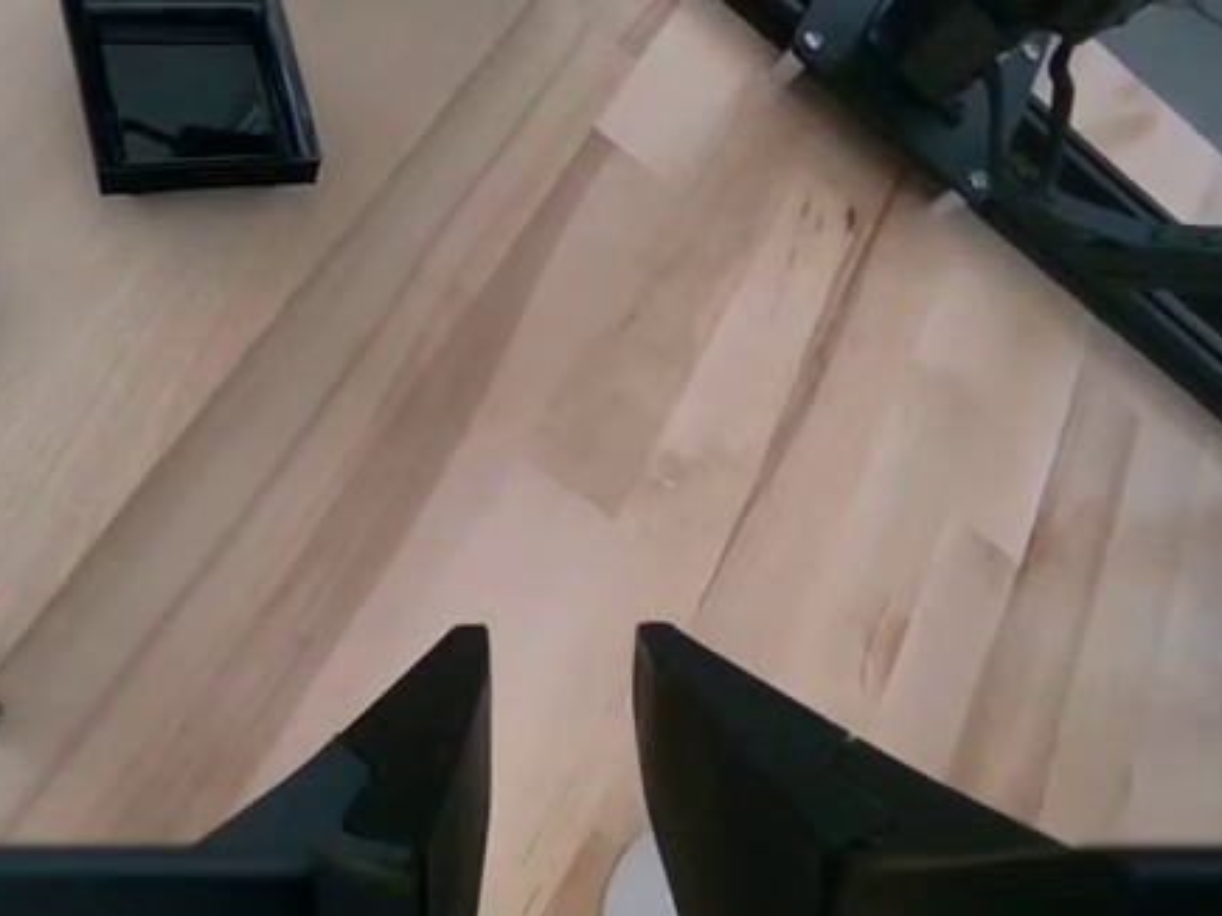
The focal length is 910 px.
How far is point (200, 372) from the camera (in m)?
0.266
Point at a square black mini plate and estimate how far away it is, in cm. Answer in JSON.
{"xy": [200, 116], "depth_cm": 26.5}
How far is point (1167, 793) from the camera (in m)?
0.419
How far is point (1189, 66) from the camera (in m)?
2.239
